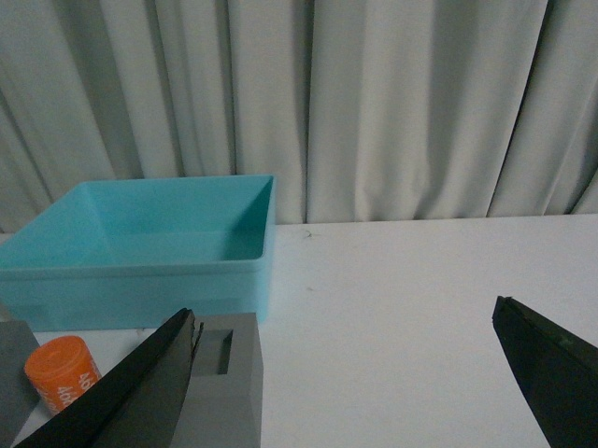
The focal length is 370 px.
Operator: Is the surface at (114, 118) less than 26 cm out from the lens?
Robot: no
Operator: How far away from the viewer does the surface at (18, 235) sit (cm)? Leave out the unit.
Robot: 45.6
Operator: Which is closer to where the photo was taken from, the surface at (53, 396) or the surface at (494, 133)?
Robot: surface at (53, 396)
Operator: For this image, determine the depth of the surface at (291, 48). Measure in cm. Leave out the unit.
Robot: 50.5
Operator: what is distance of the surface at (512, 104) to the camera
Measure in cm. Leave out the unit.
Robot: 53.2
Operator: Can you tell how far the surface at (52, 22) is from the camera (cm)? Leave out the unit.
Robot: 48.7
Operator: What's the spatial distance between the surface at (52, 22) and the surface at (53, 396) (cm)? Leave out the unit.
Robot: 46.5
